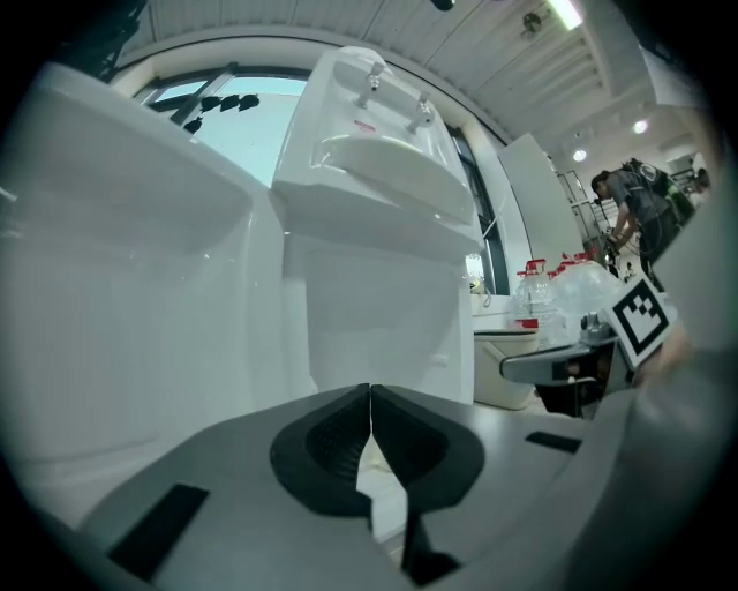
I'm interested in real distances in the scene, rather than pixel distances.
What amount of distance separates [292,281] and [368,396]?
0.349 feet

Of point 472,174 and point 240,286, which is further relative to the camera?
point 472,174

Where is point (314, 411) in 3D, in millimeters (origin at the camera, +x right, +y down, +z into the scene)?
(-24, 52, 70)

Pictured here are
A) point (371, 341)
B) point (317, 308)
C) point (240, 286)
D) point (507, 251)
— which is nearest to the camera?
point (240, 286)

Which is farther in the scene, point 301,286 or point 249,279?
point 301,286

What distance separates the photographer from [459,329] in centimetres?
25.8

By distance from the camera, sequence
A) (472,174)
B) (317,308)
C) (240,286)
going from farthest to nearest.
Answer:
(472,174)
(317,308)
(240,286)

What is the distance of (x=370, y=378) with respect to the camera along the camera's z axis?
343 mm

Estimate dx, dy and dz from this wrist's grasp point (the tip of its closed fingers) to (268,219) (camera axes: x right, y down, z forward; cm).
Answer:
(-8.0, -10.9, 0.0)

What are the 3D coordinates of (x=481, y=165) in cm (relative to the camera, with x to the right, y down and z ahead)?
(124.2, -143.9, 142.8)

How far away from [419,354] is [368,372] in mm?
109

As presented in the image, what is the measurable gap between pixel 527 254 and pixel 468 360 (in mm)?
1541

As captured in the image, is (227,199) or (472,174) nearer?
(227,199)

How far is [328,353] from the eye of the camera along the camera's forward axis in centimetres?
31.1

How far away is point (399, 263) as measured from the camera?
8.23 inches

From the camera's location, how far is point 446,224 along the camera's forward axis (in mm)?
188

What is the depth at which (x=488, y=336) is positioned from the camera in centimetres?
47.1

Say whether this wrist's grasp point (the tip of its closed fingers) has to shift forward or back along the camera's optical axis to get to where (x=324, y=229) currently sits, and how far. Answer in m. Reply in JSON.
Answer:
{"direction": "forward", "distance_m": 0.044}

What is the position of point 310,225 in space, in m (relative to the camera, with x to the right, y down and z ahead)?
(-0.051, -0.065, 0.148)

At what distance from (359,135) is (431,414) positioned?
0.658 feet

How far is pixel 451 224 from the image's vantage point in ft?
0.63

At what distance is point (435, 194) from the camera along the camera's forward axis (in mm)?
168

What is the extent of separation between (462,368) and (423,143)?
1.367 ft

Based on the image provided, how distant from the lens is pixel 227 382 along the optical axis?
0.09m

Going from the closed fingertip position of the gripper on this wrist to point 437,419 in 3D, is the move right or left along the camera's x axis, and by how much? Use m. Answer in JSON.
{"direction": "right", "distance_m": 0.020}

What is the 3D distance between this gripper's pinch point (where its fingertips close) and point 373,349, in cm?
24.7

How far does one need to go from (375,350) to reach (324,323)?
12.0 centimetres
